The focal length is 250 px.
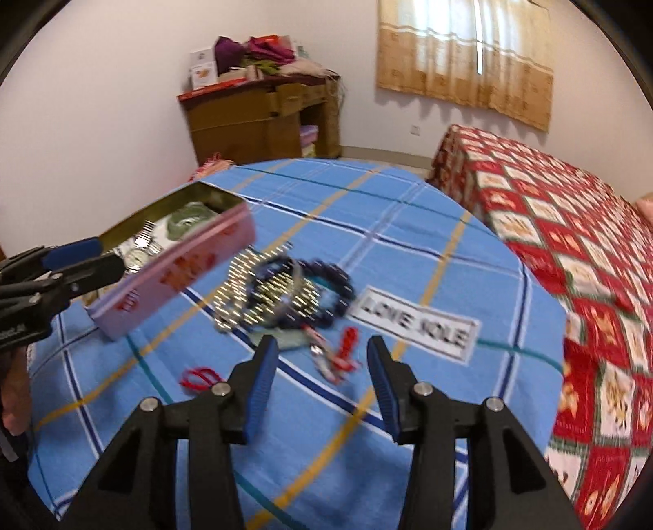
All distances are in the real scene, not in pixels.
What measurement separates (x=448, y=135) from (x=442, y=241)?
115.9cm

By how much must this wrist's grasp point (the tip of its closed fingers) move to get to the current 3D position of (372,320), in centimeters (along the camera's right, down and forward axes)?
(3.9, -0.5, 5.4)

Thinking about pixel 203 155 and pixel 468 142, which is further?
pixel 203 155

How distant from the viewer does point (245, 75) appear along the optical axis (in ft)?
3.22

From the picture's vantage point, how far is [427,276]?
0.20 metres

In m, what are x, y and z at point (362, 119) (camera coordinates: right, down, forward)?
(0.383, -1.397, 1.855)

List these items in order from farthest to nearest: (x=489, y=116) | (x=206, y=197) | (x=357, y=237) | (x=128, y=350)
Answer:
(x=489, y=116)
(x=206, y=197)
(x=357, y=237)
(x=128, y=350)

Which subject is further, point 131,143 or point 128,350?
point 131,143

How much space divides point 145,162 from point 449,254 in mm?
1406

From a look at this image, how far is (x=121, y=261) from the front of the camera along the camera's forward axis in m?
0.12

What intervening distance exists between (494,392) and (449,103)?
7.253 ft

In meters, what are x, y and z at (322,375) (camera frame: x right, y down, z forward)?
(0.002, 0.063, 0.156)

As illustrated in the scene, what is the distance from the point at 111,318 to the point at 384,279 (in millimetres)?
247

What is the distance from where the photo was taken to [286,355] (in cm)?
16.8

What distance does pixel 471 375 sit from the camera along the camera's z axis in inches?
5.14

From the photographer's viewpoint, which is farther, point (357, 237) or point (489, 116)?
point (489, 116)

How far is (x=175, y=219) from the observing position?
0.30 meters

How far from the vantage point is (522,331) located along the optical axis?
13.1 cm

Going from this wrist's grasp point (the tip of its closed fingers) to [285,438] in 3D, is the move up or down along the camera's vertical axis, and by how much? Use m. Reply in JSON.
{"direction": "down", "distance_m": 0.057}

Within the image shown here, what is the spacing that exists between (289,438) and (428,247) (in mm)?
201

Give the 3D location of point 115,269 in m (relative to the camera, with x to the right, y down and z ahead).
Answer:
(-0.123, -0.005, 0.115)

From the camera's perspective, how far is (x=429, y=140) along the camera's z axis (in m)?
1.76

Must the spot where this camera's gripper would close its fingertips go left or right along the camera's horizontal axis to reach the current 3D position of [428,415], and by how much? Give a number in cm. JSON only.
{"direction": "right", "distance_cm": 3.2}

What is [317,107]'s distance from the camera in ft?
5.09

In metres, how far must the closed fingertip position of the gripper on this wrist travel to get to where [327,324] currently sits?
0.05

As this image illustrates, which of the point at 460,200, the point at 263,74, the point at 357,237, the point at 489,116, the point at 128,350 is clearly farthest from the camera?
the point at 489,116

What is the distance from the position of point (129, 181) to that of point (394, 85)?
6.405ft
